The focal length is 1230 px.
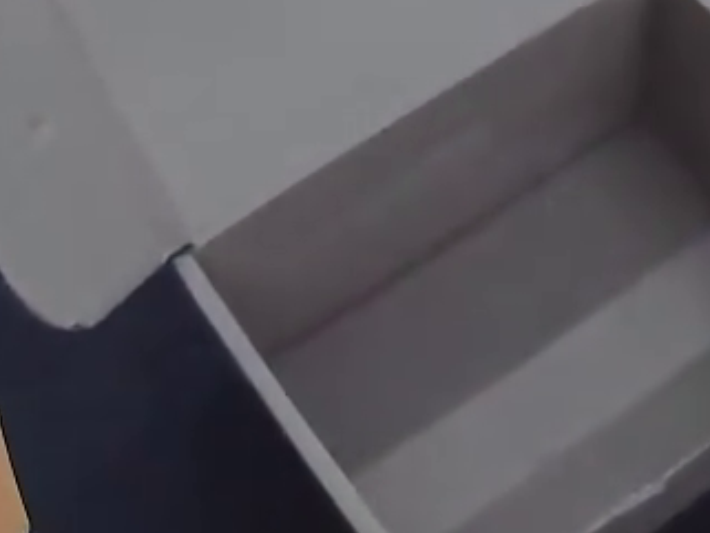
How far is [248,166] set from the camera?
33.6 cm

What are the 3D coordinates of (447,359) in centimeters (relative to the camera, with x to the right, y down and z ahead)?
(3.1, 3.1, 40.6)

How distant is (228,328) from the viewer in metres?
0.324

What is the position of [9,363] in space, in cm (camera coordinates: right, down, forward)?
(-12.8, 3.6, 42.8)

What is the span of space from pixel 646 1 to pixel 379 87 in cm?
9.9

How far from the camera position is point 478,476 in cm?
38.6

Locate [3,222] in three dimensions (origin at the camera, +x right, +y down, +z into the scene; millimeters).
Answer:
(-77, -9, 254)

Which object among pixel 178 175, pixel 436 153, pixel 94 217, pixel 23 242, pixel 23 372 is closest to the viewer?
pixel 23 242

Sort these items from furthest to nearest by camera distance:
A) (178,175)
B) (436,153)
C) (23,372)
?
(23,372) > (436,153) > (178,175)

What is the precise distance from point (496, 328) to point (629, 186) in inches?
2.83

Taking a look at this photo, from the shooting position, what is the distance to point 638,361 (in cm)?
39.6

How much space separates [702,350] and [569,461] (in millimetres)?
59

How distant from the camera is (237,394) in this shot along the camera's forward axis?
41.2cm

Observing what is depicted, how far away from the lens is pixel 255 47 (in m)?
0.335

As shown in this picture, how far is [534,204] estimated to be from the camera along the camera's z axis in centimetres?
42.7

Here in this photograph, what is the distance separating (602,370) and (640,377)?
0.013 m

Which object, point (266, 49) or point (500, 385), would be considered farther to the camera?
point (500, 385)

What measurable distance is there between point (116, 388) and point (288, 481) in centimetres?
7.2

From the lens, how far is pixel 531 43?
1.174 feet

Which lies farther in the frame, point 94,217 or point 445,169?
point 445,169

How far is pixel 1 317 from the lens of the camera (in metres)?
0.437

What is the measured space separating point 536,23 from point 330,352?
132mm

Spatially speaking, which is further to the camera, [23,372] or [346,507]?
[23,372]
